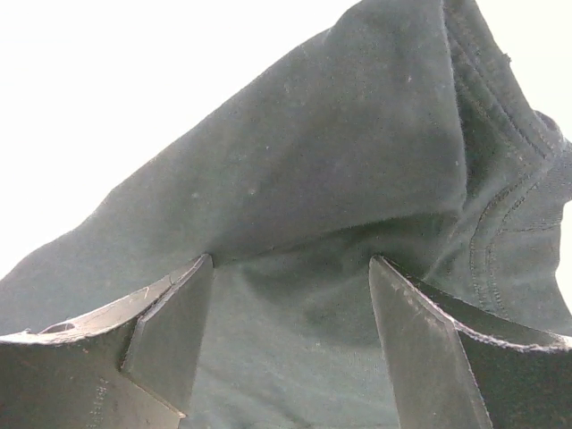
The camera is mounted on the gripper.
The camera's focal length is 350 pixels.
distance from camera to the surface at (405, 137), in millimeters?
Depth: 108 mm.
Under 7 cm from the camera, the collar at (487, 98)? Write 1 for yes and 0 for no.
0
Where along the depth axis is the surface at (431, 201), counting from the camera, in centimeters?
11.6 cm from the camera.
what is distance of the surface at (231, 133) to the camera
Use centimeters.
The surface at (231, 133) sits about 11.9 cm away.
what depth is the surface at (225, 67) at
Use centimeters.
Somewhere near 11.8 cm.
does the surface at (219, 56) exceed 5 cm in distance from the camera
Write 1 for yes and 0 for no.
1
